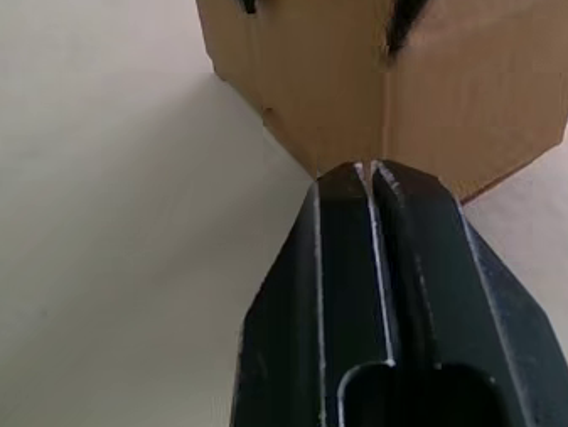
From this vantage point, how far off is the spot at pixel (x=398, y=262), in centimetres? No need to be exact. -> 7 centimetres
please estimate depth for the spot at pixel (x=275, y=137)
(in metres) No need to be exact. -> 0.20 metres
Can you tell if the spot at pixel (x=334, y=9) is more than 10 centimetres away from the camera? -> yes
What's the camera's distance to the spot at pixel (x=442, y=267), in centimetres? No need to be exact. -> 7 centimetres
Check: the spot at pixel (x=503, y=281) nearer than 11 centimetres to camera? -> yes
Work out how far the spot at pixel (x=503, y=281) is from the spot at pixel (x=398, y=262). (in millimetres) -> 11 millimetres
